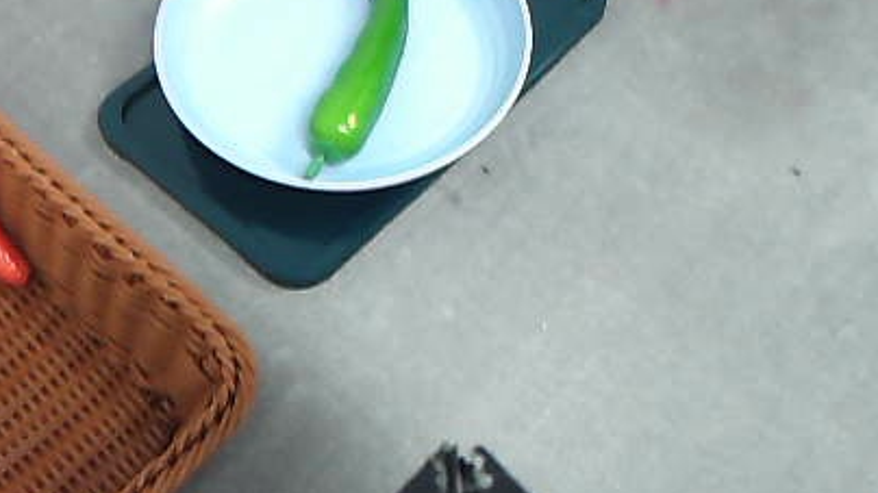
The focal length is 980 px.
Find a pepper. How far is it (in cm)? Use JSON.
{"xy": [346, 116], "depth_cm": 50.6}
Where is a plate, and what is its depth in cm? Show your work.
Pixel: (264, 9)
Endpoints: (155, 43), (531, 43)
Size in the image = 531 − 155 = 376 px
True size ≈ 20.3 cm
Depth = focal length × true size ÷ size in the image = 980 × 20.3 ÷ 376 = 52.9 cm
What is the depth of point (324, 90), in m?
0.541
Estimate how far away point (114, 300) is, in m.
0.438
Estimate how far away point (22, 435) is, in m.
0.441
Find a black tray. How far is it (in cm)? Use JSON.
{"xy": [294, 235], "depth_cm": 49.9}
